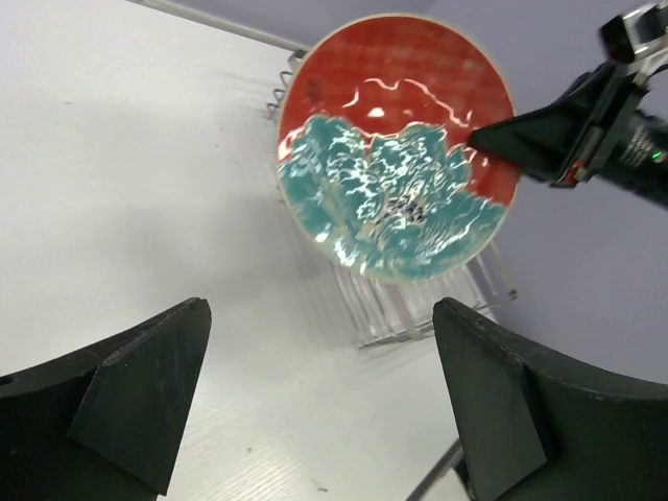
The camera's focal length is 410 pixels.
distance from camera to the spot at (364, 196)? ~32.1 centimeters
Distance from camera to the spot at (381, 301) minus distance to the spot at (221, 186): what is it? ~10.3 centimeters
Is it the spot at (552, 402) or the spot at (308, 157) that's farther from the camera? the spot at (308, 157)
distance camera the spot at (320, 30) ~78.3 centimeters
I'd like the distance from the camera to the spot at (350, 175). ~31.6 centimeters
Distance between the spot at (221, 186) and the spot at (350, 175) please ~22.3 centimeters
